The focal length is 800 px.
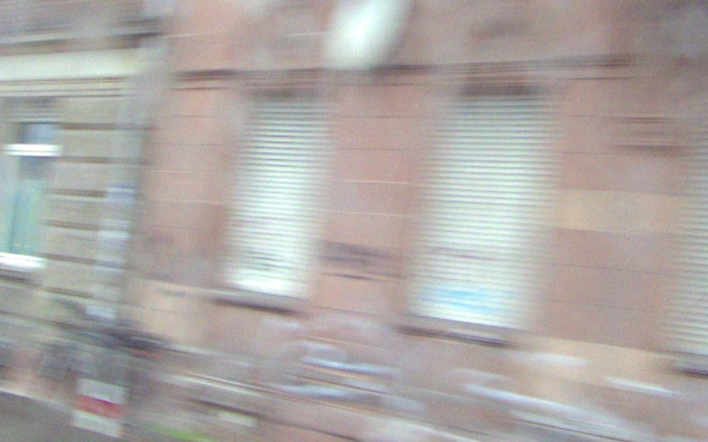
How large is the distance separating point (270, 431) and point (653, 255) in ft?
11.5

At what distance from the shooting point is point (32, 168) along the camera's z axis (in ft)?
33.1

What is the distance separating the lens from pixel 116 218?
8233mm

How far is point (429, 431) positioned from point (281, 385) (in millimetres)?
1523

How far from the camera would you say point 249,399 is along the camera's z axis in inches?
284

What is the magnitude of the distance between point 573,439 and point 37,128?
24.5 feet

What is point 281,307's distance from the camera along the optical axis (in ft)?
24.1

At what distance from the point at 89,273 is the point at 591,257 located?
17.3 ft

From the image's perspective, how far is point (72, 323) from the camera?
854cm

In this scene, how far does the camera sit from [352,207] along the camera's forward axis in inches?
283

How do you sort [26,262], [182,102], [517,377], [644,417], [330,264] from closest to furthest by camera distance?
[644,417] → [517,377] → [330,264] → [182,102] → [26,262]

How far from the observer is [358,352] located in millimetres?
6894

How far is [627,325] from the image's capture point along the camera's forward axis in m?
5.92

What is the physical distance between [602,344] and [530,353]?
54cm

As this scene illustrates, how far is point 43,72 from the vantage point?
9.41 meters

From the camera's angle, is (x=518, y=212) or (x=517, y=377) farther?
(x=518, y=212)

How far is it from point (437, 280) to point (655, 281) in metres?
1.82

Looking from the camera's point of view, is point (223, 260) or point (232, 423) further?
point (223, 260)

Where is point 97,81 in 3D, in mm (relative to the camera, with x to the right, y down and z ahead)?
(-2854, -1478, 8890)

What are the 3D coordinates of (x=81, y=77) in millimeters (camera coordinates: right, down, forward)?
(-3102, -1569, 9117)

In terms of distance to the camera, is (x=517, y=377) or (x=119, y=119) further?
(x=119, y=119)

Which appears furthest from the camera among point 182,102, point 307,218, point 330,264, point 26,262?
point 26,262

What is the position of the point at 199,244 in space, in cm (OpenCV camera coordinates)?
(-154, 23, 792)
